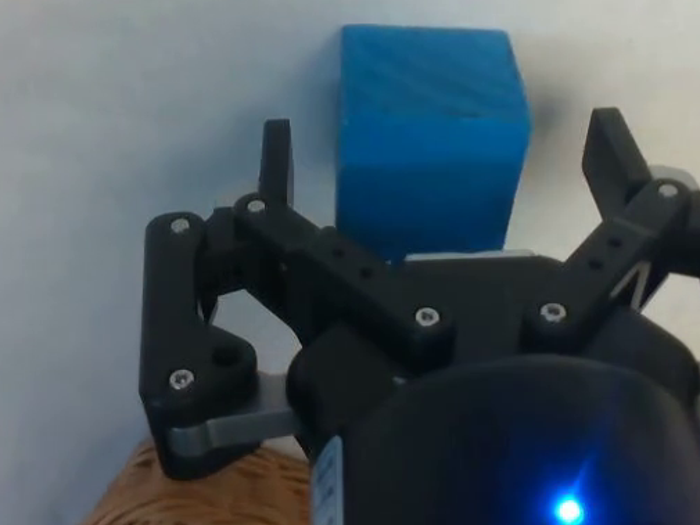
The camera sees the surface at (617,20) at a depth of 25 cm.
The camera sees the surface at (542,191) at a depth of 29 cm.
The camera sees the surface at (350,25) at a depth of 25 cm.
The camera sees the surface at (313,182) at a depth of 29 cm.
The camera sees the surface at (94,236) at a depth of 30 cm.
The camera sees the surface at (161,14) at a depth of 25 cm.
